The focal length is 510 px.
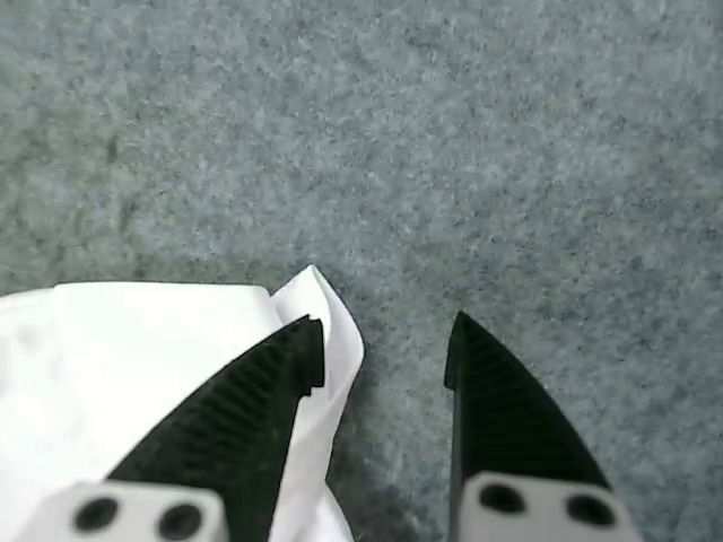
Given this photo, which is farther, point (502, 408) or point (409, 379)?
point (409, 379)

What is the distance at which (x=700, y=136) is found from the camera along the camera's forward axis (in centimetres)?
15.0

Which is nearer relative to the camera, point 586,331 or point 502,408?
point 502,408

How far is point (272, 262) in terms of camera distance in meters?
0.16

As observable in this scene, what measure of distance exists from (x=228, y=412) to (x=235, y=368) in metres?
0.01

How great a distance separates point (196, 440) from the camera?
90 mm

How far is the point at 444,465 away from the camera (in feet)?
0.56

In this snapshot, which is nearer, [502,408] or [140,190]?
[502,408]

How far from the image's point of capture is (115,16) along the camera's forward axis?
0.491 ft

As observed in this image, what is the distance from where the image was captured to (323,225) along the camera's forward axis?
0.519 ft

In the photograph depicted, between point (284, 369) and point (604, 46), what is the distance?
0.13 m

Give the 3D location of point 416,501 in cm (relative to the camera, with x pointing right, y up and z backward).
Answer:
(2.1, -8.0, -17.4)

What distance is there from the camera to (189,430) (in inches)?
3.62

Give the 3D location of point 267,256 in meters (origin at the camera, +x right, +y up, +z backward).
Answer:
(-0.028, 0.002, -0.161)

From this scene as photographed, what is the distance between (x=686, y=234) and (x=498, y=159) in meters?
0.06

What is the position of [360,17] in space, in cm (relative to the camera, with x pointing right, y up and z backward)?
(0.2, 7.1, -14.8)

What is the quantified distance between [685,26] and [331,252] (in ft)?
0.40

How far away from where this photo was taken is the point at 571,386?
6.51 inches

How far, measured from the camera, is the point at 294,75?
0.495 ft

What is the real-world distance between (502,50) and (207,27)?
85 millimetres

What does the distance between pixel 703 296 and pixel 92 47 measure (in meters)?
0.20
